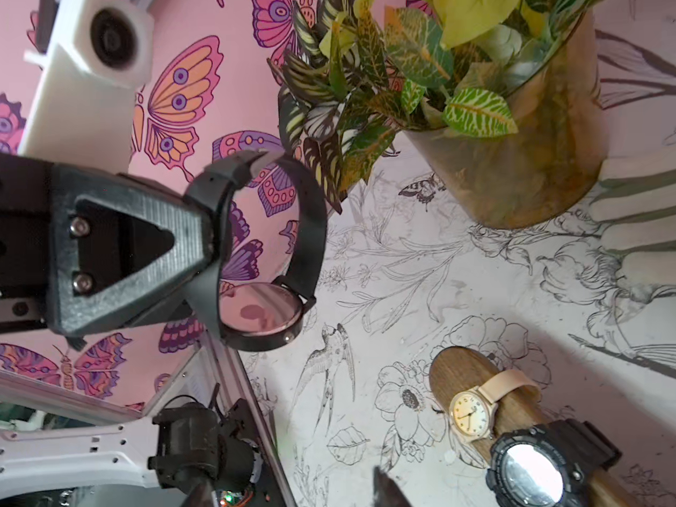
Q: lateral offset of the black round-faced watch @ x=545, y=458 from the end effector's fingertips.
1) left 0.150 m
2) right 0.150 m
2)
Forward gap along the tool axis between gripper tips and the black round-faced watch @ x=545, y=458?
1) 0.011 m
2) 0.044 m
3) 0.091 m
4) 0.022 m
3)
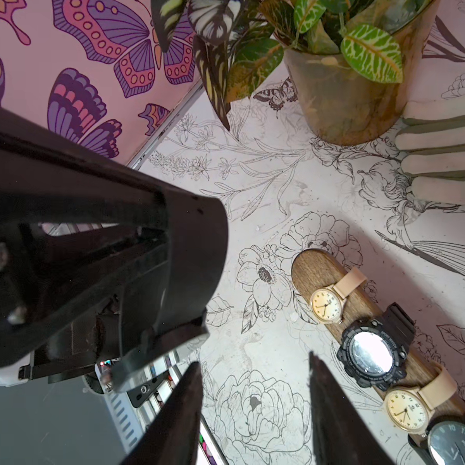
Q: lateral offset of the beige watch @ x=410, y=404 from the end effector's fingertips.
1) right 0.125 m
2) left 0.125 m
1)
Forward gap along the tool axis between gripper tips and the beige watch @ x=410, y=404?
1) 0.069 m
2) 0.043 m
1)
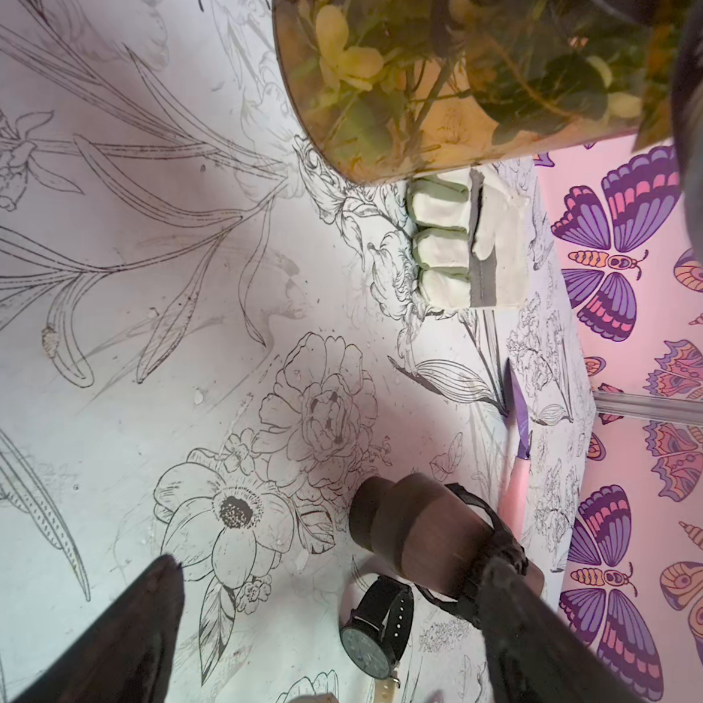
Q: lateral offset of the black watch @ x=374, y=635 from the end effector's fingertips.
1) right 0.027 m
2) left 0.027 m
1)
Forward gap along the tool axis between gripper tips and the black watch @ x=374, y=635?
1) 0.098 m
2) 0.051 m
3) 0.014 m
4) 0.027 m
1)
